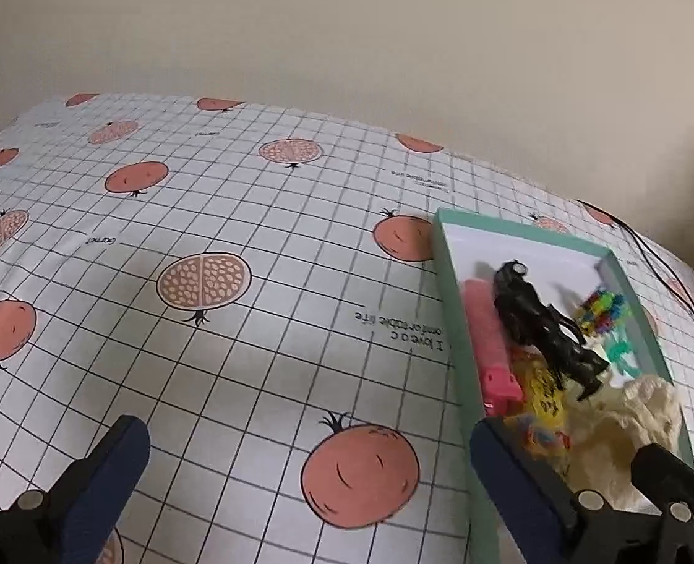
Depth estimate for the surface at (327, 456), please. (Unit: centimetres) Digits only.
20.3
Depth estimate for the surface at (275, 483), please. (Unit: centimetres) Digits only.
18.7
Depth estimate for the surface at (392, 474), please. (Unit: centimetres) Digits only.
20.1
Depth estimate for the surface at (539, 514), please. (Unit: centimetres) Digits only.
6.5
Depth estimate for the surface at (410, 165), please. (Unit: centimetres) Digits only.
44.2
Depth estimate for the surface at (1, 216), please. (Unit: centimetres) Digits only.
28.9
